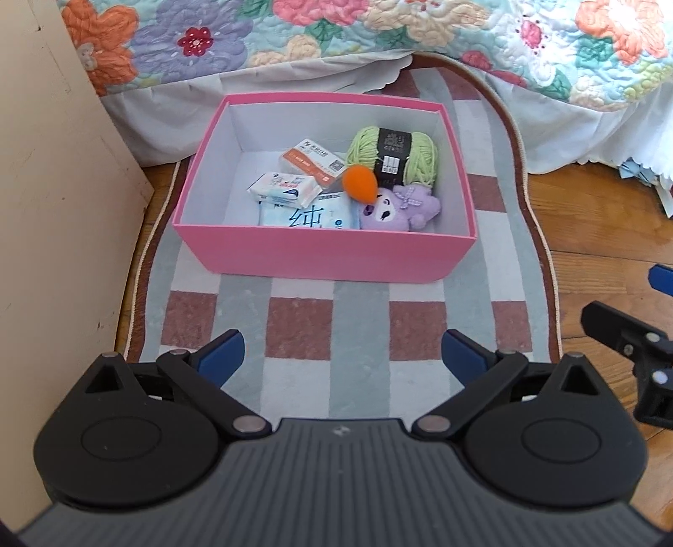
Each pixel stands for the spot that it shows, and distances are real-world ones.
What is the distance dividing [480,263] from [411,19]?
0.331 m

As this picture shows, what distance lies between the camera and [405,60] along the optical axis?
40.2 cm

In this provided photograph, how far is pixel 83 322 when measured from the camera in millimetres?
255

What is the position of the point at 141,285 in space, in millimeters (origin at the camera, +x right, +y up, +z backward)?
(-257, -35, -349)

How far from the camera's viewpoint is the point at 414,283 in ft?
1.193

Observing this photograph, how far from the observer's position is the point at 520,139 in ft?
1.317

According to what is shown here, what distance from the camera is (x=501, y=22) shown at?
0.876 feet

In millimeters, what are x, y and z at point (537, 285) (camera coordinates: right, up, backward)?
(272, -35, -370)

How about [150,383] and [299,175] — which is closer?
[150,383]

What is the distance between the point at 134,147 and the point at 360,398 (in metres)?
0.466

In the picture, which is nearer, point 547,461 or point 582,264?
point 547,461

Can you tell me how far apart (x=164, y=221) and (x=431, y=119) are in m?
0.391

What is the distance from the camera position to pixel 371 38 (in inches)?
14.19

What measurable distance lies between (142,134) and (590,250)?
2.408 feet

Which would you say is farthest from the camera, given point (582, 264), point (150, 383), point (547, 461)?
point (582, 264)

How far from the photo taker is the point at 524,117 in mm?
386

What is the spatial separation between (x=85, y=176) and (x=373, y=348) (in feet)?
1.240

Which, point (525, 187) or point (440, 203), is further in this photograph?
point (525, 187)

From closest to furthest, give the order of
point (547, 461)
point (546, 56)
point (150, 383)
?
point (547, 461) → point (150, 383) → point (546, 56)

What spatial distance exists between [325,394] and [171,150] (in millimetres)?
404

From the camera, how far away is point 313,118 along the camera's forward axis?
1.267ft

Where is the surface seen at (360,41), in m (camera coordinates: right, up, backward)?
(0.030, 0.310, -0.369)

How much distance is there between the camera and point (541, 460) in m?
0.042
